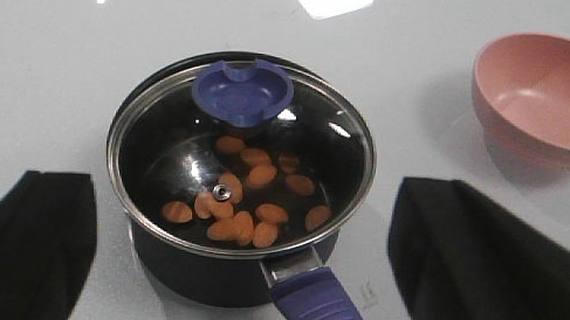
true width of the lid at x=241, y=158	17 cm
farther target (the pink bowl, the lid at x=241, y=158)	the pink bowl
